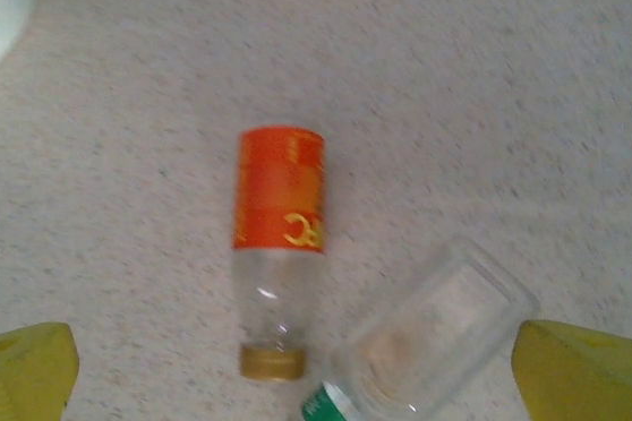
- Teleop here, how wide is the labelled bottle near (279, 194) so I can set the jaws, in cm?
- That'd be about 5.4 cm.
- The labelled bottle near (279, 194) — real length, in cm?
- About 14.7 cm.
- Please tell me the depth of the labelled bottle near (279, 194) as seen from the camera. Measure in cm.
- The labelled bottle near (279, 194) sits about 26.3 cm away.
